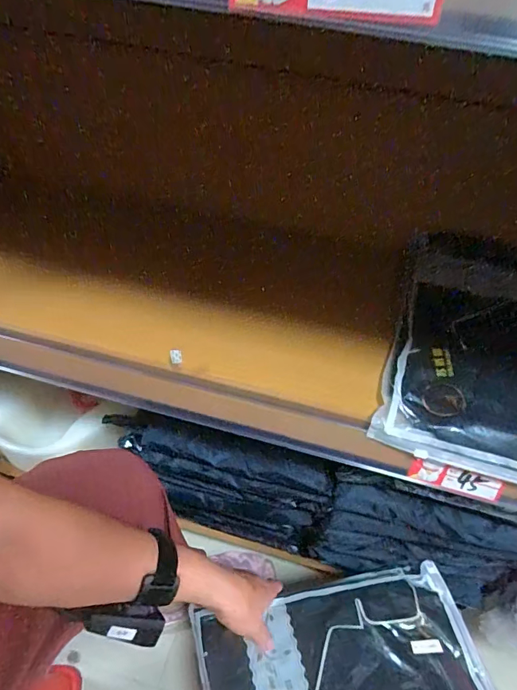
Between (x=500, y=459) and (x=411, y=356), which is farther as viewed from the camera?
(x=411, y=356)

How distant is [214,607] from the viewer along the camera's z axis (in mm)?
398

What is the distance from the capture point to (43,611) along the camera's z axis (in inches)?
15.47

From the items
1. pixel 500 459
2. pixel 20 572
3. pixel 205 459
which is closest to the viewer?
pixel 20 572

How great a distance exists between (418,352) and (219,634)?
392 mm

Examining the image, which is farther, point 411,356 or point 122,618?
point 411,356

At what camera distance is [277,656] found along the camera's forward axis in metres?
0.474

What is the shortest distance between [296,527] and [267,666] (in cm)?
19.9

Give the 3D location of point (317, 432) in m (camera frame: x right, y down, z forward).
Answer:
(0.061, 0.094, 0.456)

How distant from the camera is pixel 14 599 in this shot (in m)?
0.318

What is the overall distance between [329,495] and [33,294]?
1.522 ft

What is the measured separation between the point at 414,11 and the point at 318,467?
1.382ft

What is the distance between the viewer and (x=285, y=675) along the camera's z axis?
18.02 inches

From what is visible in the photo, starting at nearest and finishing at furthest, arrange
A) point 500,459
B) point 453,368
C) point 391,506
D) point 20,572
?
point 20,572, point 500,459, point 453,368, point 391,506

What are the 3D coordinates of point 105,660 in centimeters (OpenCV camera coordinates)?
(-25.8, 53.2, 68.9)

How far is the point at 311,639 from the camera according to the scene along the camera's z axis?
0.492 m

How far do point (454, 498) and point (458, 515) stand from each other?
0.100ft

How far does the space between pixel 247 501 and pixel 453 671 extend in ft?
1.068

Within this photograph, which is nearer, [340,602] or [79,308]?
[340,602]

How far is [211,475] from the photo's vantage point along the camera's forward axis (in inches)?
23.33

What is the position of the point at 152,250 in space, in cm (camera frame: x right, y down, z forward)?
(-13.4, -11.3, 58.9)

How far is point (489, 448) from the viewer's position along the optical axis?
40.6 centimetres

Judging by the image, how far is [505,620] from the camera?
59.8 cm
